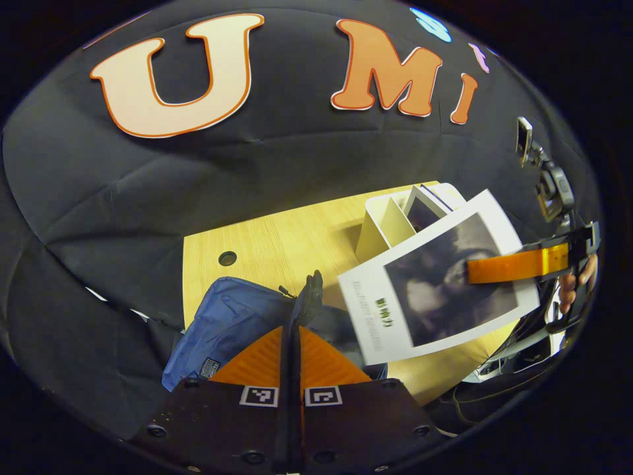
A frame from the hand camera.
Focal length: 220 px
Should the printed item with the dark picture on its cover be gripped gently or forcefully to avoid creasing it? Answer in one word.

Gently

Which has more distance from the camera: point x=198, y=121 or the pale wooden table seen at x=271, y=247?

The pale wooden table seen at x=271, y=247.

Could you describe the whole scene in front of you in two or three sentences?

A pale wooden table stands against black cloth, with the large letters U, M and I on the cloth above it. A blue fabric bag and a white holder are on the table, and my own orange gripper fingers show at the bottom of the view. On the right, another orange-fingered gripper, with a hand behind it, holds a white book or booklet with a dark picture on its cover.

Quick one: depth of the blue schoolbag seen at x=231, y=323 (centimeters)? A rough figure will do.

Around 35 centimeters.

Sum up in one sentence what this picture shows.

A gripper on the right holds a white book or booklet with a dark picture over a pale wooden table, where a blue bag and a white holder sit in front of black cloth.

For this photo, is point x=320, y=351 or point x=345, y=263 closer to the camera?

Point x=320, y=351.

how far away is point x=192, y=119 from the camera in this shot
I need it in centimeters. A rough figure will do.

Around 29 centimeters.

